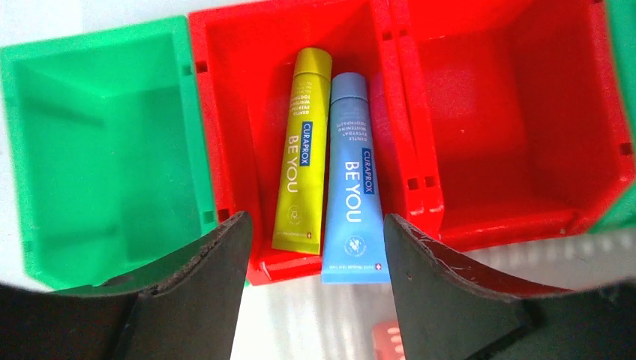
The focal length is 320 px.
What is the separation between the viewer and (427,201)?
0.599 feet

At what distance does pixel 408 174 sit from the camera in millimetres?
185

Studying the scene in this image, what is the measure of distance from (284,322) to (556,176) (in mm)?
234

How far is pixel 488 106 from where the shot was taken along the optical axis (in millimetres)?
258

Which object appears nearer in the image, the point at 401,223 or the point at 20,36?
the point at 401,223

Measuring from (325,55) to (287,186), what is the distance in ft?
0.33

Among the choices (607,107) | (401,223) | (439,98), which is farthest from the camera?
(439,98)

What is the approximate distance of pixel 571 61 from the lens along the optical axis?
0.656ft

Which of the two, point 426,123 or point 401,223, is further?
point 426,123

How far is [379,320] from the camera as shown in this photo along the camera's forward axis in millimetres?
260

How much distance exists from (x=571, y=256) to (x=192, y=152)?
0.29 metres

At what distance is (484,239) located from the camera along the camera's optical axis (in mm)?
218

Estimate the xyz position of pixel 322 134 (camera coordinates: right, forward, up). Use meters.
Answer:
(0.002, 0.229, 0.032)

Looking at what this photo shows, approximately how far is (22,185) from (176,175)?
0.315 feet

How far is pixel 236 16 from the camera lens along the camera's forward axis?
0.627ft

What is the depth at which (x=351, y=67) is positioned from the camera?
243 mm

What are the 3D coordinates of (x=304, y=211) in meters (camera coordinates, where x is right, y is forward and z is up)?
(-0.011, 0.217, -0.021)

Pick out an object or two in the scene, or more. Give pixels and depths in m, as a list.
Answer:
- red plastic bin [233, 112]: 0.222 m
